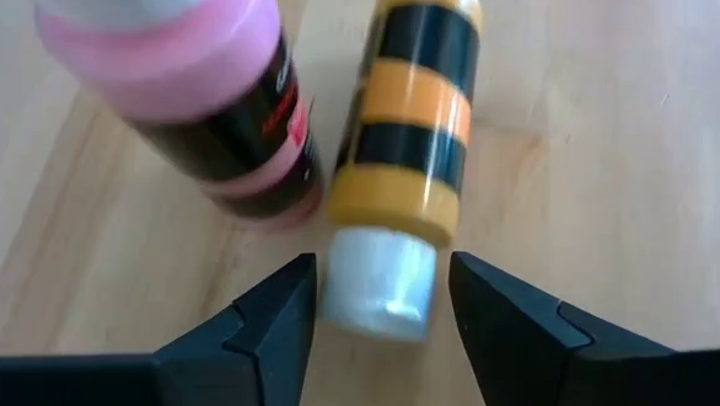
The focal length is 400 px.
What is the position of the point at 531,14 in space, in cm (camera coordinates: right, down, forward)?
(6.4, -7.0, 14.7)

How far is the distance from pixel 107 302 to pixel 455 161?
106 mm

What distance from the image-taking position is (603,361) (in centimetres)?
5.4

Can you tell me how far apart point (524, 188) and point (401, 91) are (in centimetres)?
5.6

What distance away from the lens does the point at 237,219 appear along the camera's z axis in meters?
0.116

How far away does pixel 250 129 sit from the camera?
72mm

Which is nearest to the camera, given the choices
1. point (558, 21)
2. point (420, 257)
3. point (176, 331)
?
point (420, 257)

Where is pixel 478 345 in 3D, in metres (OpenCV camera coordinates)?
(0.026, 0.032, 0.088)

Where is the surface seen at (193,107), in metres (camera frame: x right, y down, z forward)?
(-0.026, -0.015, 0.062)

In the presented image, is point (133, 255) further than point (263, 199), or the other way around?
point (133, 255)

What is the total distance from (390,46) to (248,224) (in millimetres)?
62

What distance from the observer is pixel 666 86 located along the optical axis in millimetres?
135

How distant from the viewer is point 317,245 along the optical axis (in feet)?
0.392

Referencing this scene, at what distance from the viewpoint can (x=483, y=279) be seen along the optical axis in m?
0.086

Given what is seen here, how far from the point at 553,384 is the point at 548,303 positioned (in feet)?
0.056

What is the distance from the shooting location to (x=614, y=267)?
114 millimetres

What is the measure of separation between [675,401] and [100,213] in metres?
0.144

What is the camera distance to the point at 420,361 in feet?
0.352

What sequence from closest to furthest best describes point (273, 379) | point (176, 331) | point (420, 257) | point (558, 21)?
point (273, 379), point (420, 257), point (176, 331), point (558, 21)

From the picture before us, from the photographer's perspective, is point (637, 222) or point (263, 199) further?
point (637, 222)

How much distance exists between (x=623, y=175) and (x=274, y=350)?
11.8cm

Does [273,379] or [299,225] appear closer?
[273,379]

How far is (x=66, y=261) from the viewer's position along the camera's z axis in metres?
0.119
